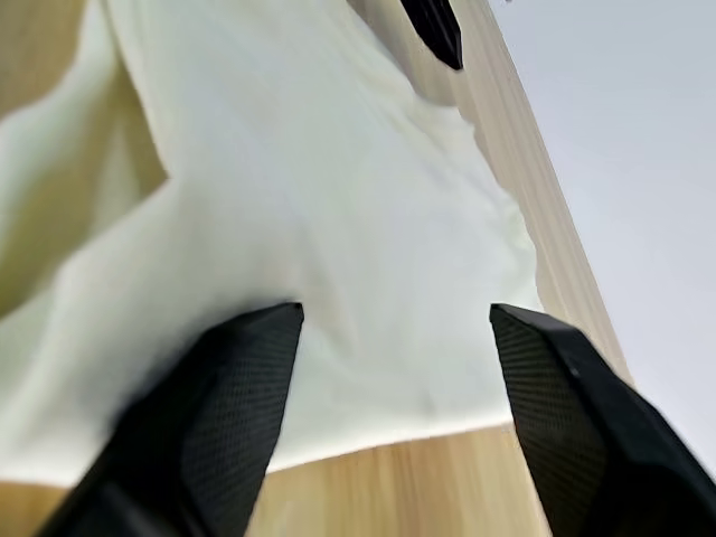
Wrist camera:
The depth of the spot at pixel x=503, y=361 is 9.2 cm.
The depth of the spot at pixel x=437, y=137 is 29.7 cm.
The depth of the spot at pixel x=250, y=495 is 6.9 cm.
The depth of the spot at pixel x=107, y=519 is 4.5 cm.
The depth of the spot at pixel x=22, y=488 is 9.2 cm.
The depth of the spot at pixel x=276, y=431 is 8.2 cm.
